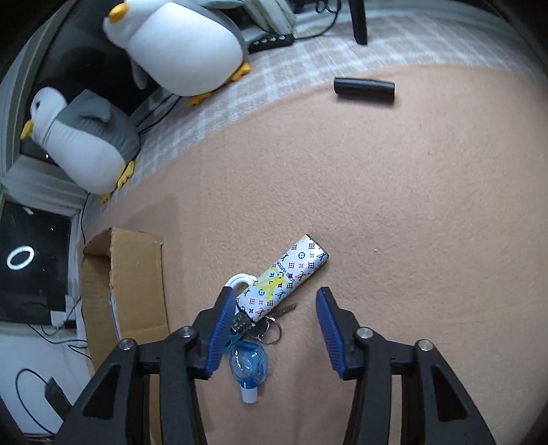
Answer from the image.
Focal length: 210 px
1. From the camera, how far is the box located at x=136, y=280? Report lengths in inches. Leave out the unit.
6.8
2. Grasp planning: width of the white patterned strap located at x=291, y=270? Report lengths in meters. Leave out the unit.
0.022
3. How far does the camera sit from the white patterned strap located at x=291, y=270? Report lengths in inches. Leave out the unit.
5.2
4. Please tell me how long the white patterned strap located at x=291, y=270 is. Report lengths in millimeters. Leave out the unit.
66
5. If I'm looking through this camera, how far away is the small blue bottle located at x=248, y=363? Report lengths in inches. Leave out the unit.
5.6
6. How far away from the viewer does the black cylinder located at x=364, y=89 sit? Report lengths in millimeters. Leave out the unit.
129
